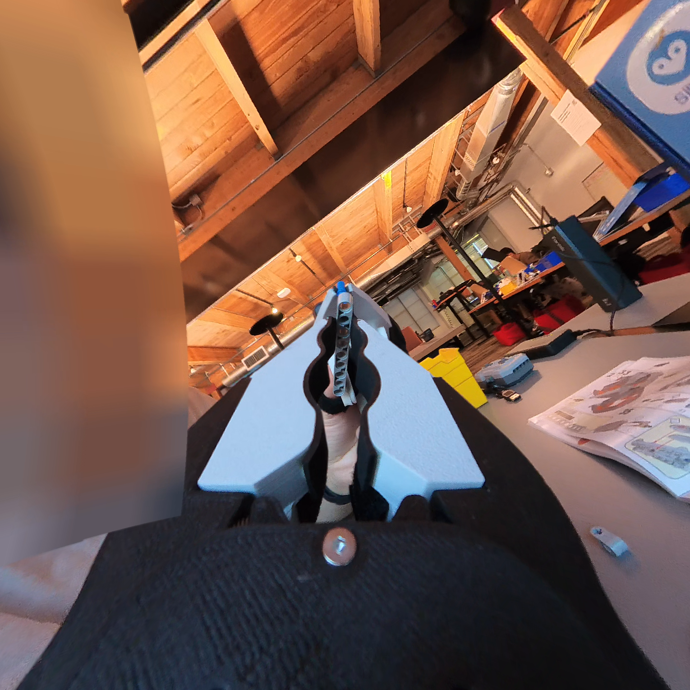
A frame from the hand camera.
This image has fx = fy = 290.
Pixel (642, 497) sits 0.17 metres from the camera.
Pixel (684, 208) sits 2.29 metres from the camera.
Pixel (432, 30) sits 2.76 metres from the camera.
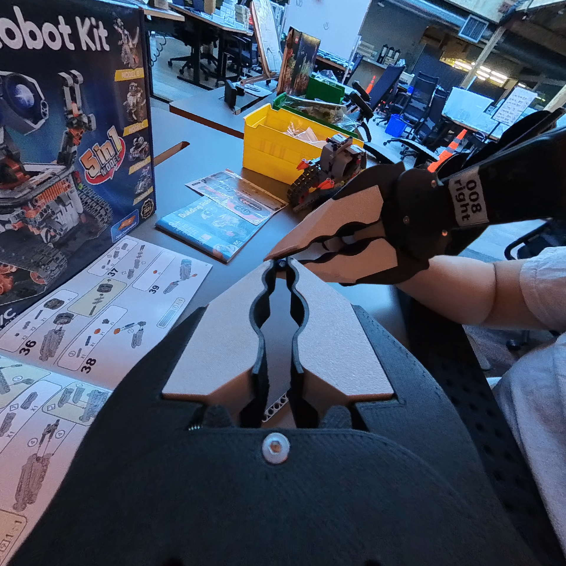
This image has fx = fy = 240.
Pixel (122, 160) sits 0.26 metres from the camera.
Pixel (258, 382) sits 0.07 metres from the camera.
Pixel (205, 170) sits 0.51 metres from the camera.
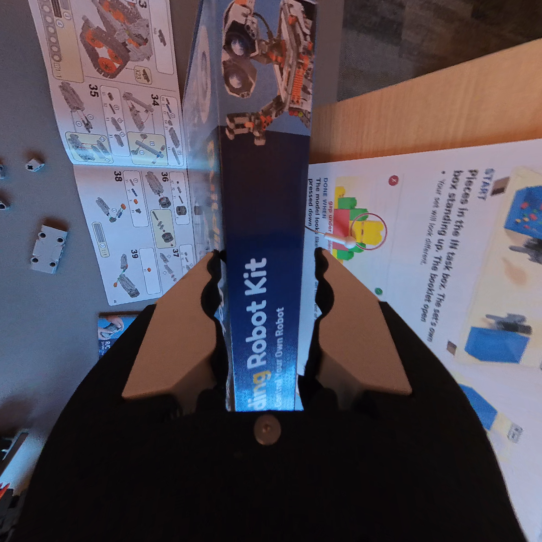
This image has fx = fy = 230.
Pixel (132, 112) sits 0.26 metres from the camera.
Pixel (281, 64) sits 0.12 metres from the camera.
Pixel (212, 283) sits 0.10 metres from the camera.
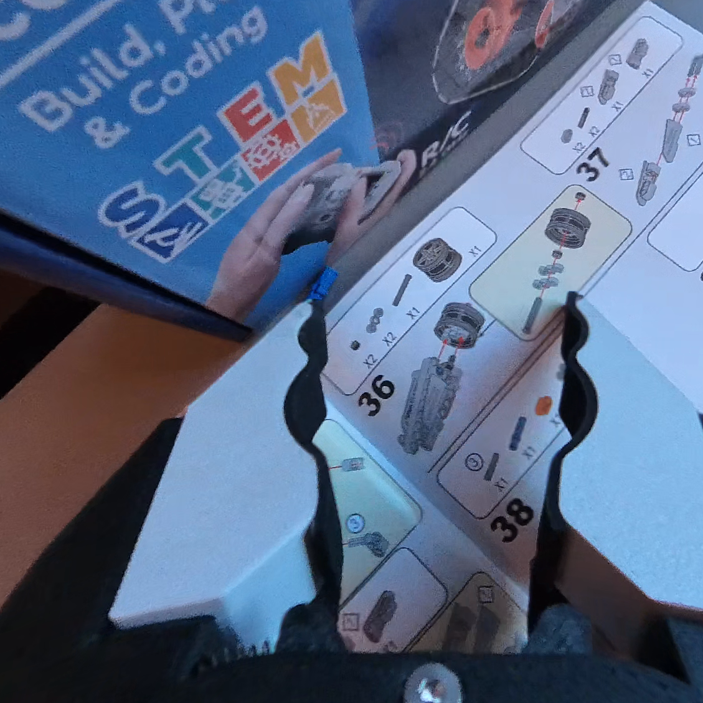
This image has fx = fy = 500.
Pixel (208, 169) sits 0.09 metres from the camera.
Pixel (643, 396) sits 0.09 metres from the camera.
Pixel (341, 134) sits 0.10 metres from the camera.
